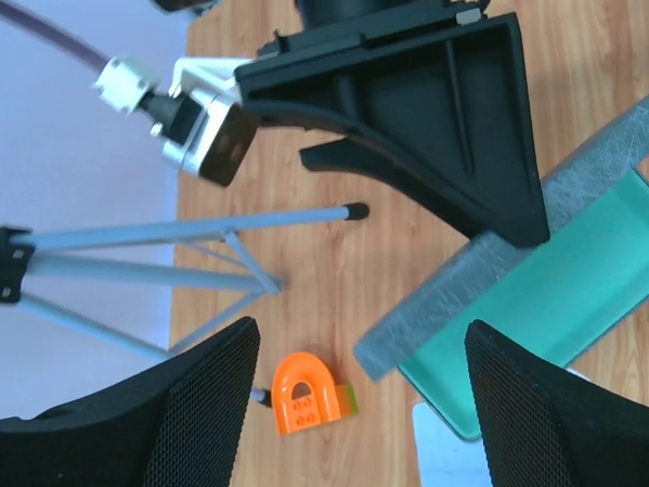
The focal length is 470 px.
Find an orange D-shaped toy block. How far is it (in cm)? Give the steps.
Location: (325, 406)
Edges: (299, 353), (319, 424)
Apparent size = √((319 − 299)² + (424 − 353)²) = 74 px
Actual size ≈ 7.7 cm
Distance = focal length × actual size / apparent size = 470 × 7.7 / 74 = 48.9 cm
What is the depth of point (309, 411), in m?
0.492
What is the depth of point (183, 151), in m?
0.217
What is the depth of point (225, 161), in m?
0.240
